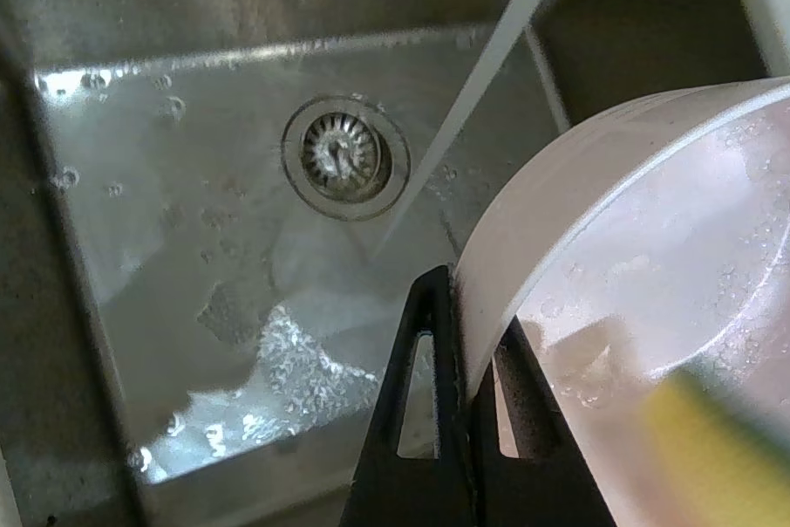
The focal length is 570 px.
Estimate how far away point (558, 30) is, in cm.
55.6
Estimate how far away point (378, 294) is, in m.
0.506
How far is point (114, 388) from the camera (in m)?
0.432
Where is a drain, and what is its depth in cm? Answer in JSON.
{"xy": [343, 147], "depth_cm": 51.8}
